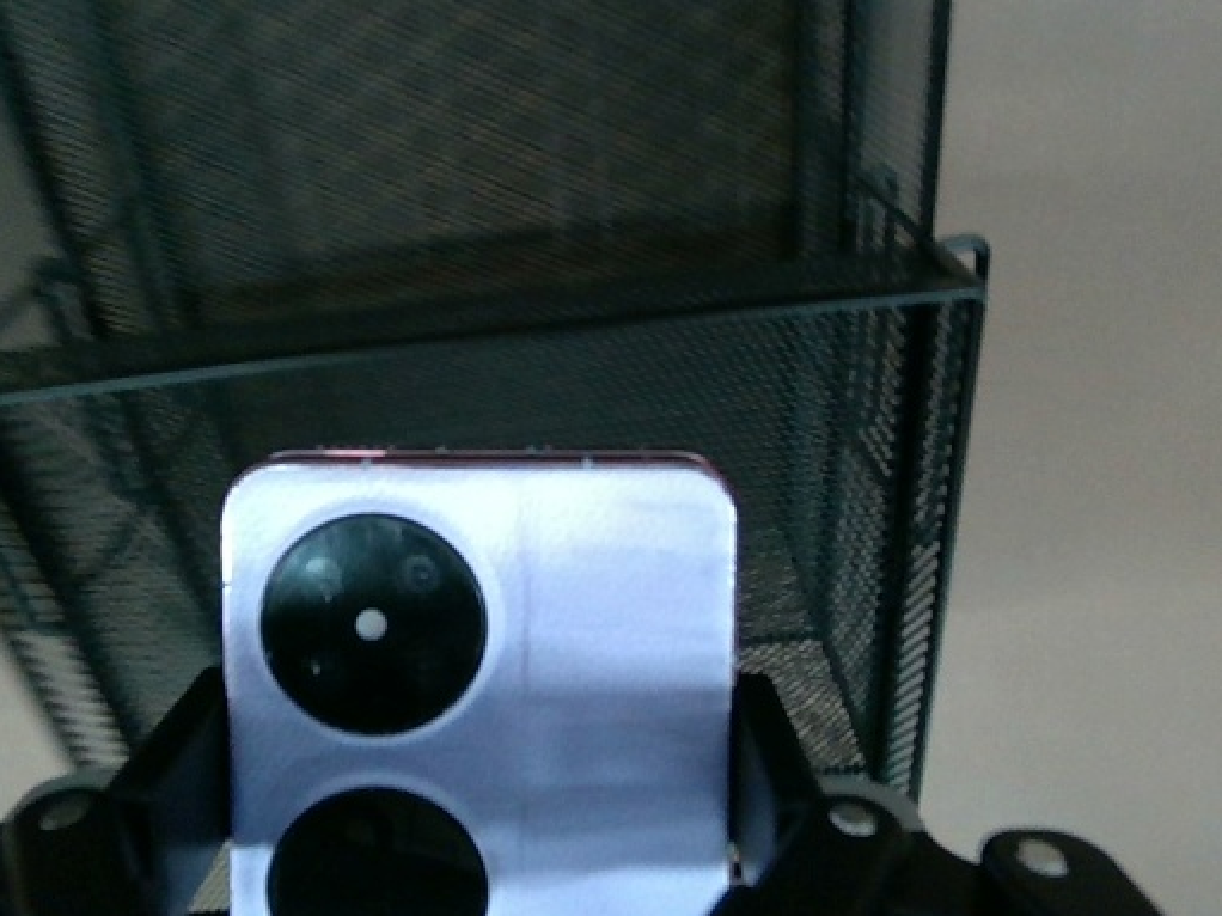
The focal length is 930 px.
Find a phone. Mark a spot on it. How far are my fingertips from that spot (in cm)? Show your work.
Where the fingertips would meet: at (494, 704), depth ≈ 16.4 cm
Phone: at (484, 644), depth ≈ 13.5 cm
Ahead = object depth - fingertip depth = 13.5 - 16.4 = -2.9 cm
Right of the fingertips ≈ 0.0 cm
Down from the fingertips ≈ -1.9 cm
Straight-line distance = √(ahead² + right² + down²) = √((-2.9)² + 0.0² + (-1.9)²) = 3.5 cm
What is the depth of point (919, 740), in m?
0.288
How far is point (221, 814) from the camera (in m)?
0.137
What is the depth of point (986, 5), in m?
0.324
